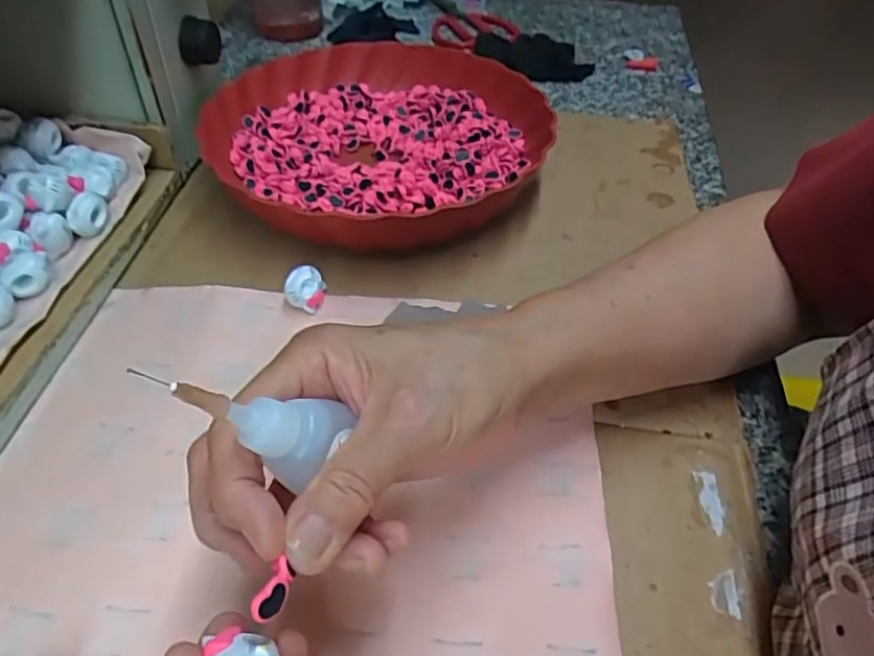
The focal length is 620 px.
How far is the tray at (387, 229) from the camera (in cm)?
45.6
